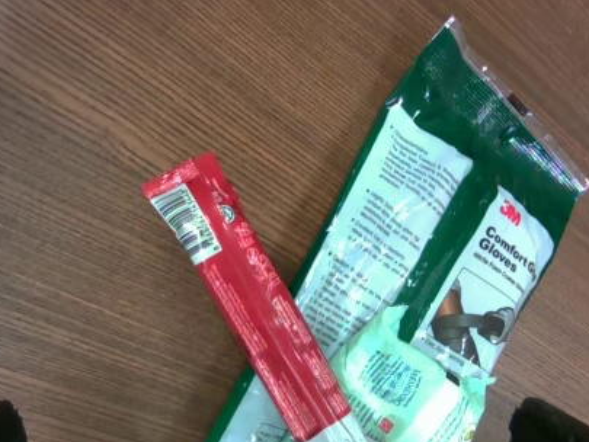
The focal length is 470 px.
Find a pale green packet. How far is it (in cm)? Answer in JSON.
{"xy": [419, 412], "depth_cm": 20.3}
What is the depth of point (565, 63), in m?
0.267
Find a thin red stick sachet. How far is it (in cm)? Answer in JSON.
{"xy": [192, 195], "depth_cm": 19.0}
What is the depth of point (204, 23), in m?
0.191
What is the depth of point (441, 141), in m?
0.229
